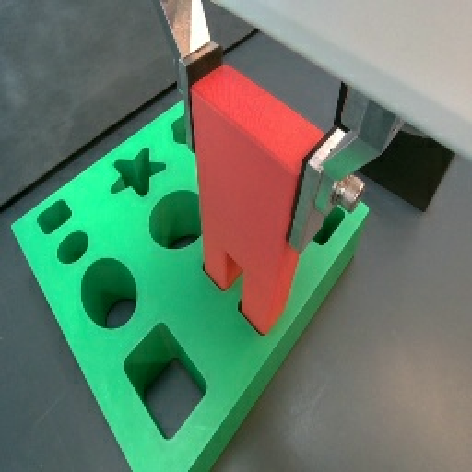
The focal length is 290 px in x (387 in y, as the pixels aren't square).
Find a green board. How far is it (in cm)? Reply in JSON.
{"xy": [109, 236], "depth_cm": 24.5}
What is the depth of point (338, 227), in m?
0.24
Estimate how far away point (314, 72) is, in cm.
46.1
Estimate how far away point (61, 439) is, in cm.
21.9
